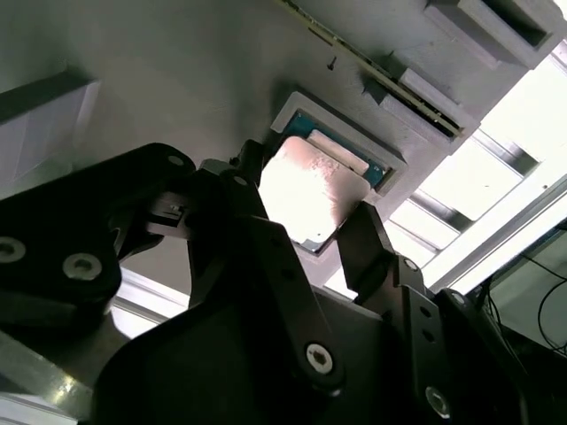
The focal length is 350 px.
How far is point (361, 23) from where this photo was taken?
12.8 cm

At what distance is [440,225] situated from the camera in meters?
0.183

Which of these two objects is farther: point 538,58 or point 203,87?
point 203,87

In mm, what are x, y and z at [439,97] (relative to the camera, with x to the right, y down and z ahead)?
(53, -38, 118)

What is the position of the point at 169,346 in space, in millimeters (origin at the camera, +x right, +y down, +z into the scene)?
(-20, 25, 62)

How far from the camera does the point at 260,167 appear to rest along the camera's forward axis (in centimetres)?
13.3

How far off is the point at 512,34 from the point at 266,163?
0.093m

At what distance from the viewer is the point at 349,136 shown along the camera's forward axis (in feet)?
0.453

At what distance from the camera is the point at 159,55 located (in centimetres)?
13.6

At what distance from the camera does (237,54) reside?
135 millimetres

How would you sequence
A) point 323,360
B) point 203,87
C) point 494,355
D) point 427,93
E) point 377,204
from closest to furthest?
1. point 323,360
2. point 494,355
3. point 427,93
4. point 203,87
5. point 377,204

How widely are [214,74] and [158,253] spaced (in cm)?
10.1

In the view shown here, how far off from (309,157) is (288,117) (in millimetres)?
18

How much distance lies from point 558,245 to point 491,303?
0.266 meters

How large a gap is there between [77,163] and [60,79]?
4.2 centimetres

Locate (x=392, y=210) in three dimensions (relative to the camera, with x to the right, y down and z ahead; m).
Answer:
(0.054, 0.000, 0.171)

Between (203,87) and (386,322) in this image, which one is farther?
(203,87)

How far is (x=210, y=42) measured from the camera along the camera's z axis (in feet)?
0.437

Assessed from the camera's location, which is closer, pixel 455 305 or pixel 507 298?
pixel 455 305

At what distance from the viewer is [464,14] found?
4.25 inches

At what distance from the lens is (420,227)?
0.184 metres

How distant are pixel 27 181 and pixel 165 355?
0.153 metres

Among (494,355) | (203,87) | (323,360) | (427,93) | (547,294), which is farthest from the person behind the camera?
(547,294)
